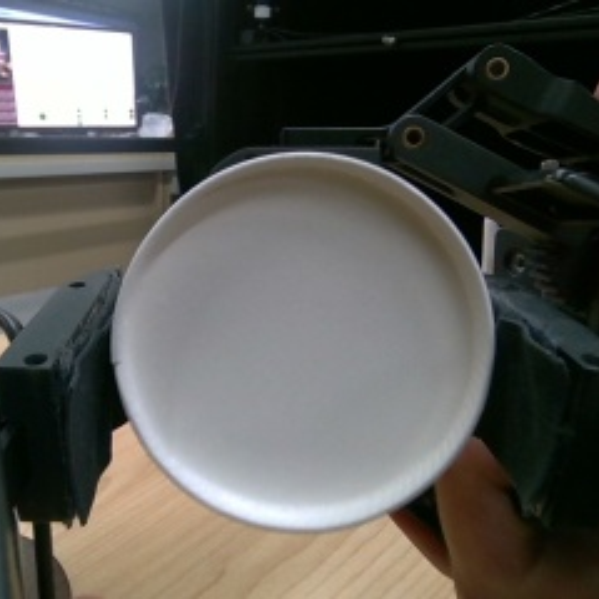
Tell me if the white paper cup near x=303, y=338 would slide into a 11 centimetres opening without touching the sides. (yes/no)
yes
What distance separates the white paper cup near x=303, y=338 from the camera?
8.7 centimetres
